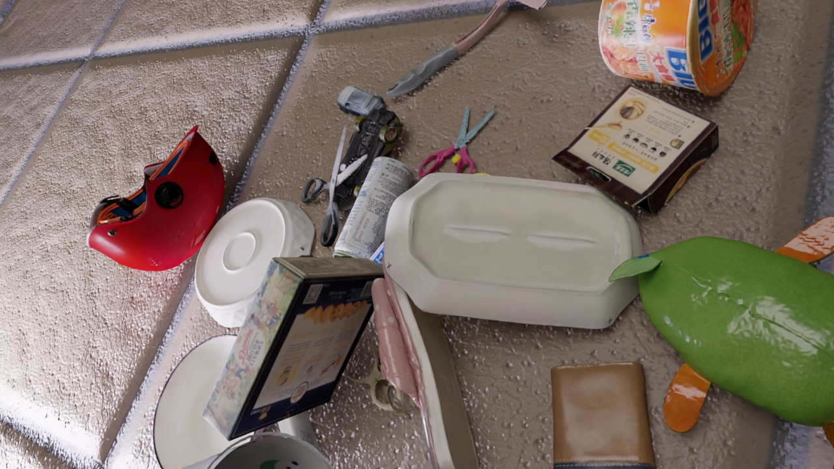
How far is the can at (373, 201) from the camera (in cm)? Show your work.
Opposite edges: (397, 160), (352, 257)
Actual size across the line of sight ≈ 14.0 cm
Size in the image = sqrt((397 - 352)^2 + (257 - 160)^2) = 107 px
Focal length ≈ 600 px
Depth = focal length * actual size / size in the image = 600 * 14.0 / 107 = 78.5 cm
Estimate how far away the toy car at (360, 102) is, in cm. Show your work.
Opposite edges: (341, 91), (384, 107)
Actual size across the line of sight ≈ 7.0 cm
Size in the image = sqrt((384 - 341)^2 + (107 - 91)^2) = 46 px
Depth = focal length * actual size / size in the image = 600 * 7.0 / 46 = 91.3 cm
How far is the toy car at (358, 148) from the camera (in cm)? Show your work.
Opposite edges: (386, 108), (346, 211)
Actual size across the line of sight ≈ 15.5 cm
Size in the image = sqrt((386 - 346)^2 + (211 - 108)^2) = 110 px
Depth = focal length * actual size / size in the image = 600 * 15.5 / 110 = 84.5 cm
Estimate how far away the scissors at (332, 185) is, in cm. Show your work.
Opposite edges: (346, 125), (326, 247)
Actual size across the line of sight ≈ 17.0 cm
Size in the image = sqrt((346 - 326)^2 + (247 - 125)^2) = 124 px
Depth = focal length * actual size / size in the image = 600 * 17.0 / 124 = 82.3 cm
